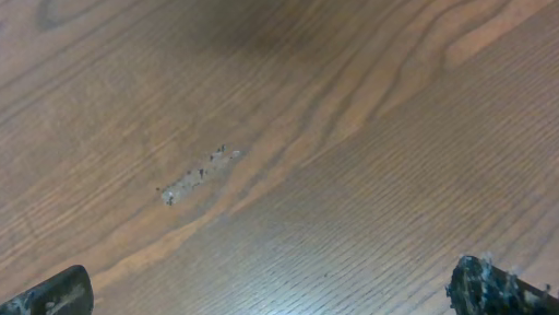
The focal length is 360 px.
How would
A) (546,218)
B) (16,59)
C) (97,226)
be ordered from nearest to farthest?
(546,218) → (97,226) → (16,59)

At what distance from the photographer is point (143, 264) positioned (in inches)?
12.32

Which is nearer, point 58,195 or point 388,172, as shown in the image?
point 388,172

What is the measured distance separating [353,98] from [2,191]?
345 mm

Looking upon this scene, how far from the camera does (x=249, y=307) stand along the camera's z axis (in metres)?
0.301

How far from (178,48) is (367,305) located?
0.925 feet

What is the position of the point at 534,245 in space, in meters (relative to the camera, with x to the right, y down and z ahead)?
(0.203, 0.070, 0.287)

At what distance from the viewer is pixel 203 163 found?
317 mm

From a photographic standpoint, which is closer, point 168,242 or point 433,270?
point 433,270

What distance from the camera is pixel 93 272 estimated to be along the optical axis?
316mm

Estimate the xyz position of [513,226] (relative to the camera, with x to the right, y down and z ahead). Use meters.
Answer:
(0.188, 0.056, 0.290)

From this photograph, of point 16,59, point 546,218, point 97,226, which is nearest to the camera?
point 546,218

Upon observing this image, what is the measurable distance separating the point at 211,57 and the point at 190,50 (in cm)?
2.1

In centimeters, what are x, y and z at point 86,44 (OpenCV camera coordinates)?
(-18.7, -10.9, 33.7)

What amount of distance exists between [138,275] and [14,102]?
211 mm

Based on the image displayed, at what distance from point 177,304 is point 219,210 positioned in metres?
0.092

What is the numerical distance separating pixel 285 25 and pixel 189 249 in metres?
0.218

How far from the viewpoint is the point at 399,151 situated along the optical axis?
0.303 meters

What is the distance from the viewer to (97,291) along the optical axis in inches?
12.38

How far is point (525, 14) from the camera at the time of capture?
305 millimetres

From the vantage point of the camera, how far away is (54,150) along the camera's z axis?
331mm

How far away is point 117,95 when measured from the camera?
0.330m
